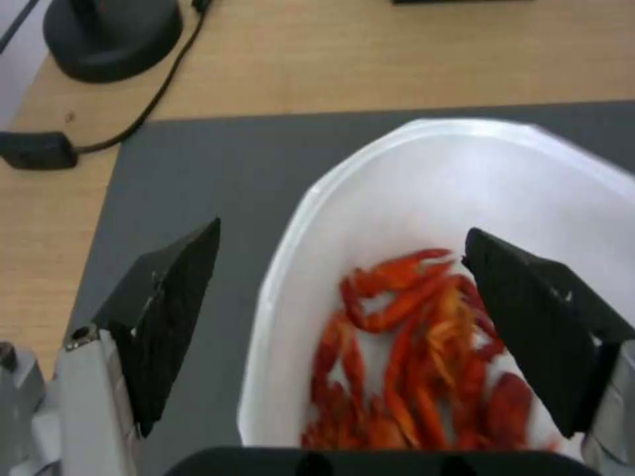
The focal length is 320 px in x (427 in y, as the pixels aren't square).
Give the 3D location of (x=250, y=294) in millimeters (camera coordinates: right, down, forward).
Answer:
(-53, 33, 256)

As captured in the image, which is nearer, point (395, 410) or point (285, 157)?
point (395, 410)

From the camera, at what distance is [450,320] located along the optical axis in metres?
0.208

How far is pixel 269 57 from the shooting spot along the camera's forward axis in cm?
38.4

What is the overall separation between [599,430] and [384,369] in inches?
5.58

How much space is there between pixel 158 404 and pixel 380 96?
32.8cm

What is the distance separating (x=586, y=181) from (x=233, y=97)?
0.314 m

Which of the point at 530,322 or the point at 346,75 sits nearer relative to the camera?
the point at 530,322

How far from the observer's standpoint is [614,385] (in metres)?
0.072

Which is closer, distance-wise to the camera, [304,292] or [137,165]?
[304,292]

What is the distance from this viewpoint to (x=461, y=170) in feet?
0.656

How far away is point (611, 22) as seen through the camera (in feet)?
1.377

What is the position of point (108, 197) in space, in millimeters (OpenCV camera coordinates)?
(-193, -29, 295)

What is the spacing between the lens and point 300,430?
0.192 metres

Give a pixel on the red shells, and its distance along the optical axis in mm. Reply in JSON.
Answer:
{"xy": [411, 357], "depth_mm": 205}

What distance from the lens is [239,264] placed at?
0.267m

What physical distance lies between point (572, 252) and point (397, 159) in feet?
0.365

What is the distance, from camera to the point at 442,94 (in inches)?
14.09
